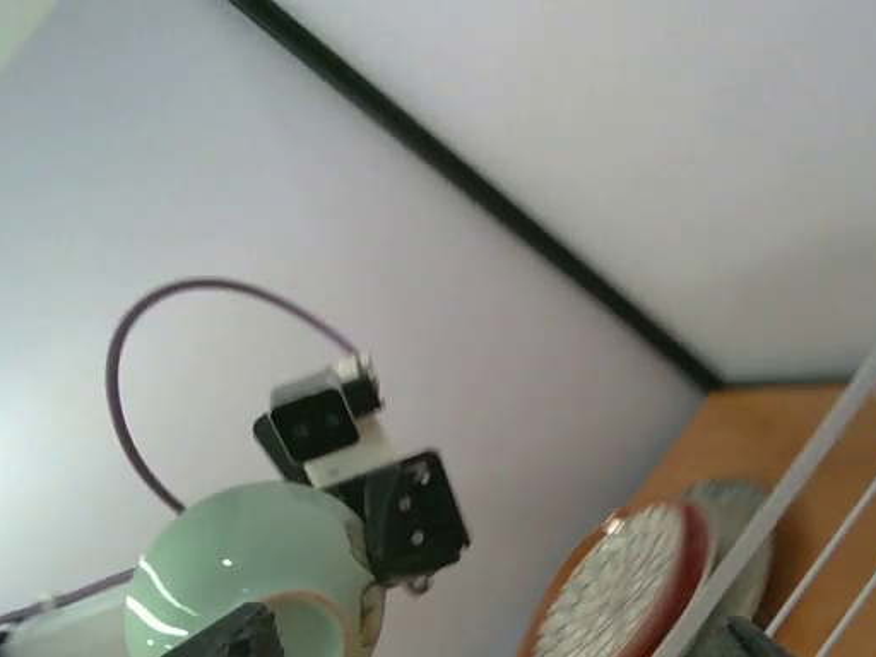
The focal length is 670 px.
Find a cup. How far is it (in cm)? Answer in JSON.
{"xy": [278, 546], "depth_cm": 27.9}
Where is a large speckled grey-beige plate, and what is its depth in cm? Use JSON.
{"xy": [731, 500], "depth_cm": 58.2}
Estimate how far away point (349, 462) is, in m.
0.374
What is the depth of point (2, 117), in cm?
79.3
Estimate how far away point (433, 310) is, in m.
0.860
